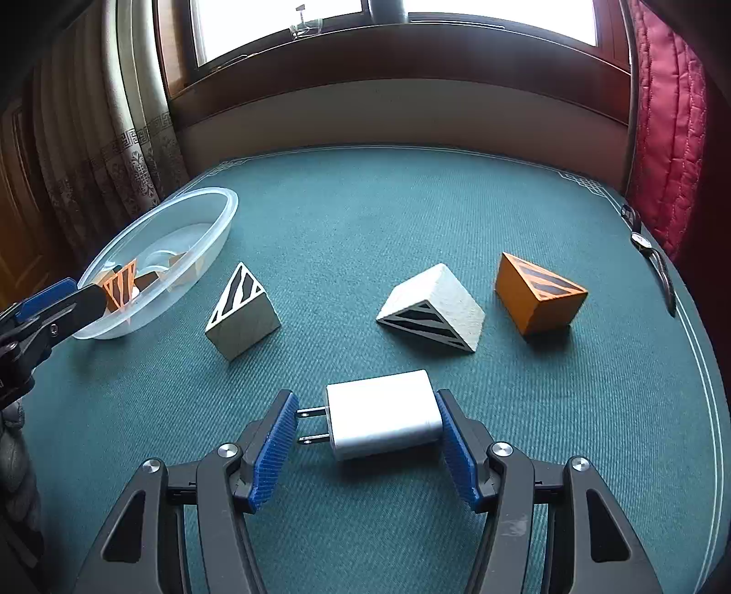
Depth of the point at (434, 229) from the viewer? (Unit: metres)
Roughly 0.214 metres.
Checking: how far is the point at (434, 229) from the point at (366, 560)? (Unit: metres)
About 0.222 metres, straight-line.
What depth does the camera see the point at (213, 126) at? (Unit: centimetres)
About 48.0 centimetres from the camera.
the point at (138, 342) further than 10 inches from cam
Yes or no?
No.
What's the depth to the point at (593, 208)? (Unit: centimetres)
Looks like 23.6 centimetres.
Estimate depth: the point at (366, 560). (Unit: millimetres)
The point at (366, 560) sits about 81 millimetres away.
